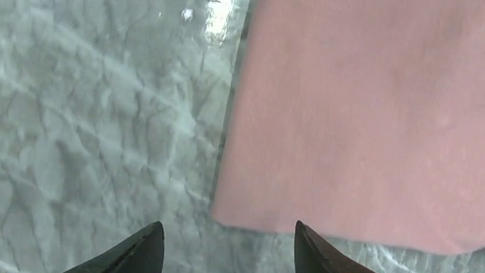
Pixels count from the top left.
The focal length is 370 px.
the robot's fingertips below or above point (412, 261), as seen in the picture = above
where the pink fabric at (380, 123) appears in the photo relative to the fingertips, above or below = above
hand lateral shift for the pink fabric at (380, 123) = 8 cm to the right
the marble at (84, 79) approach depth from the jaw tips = 5 cm
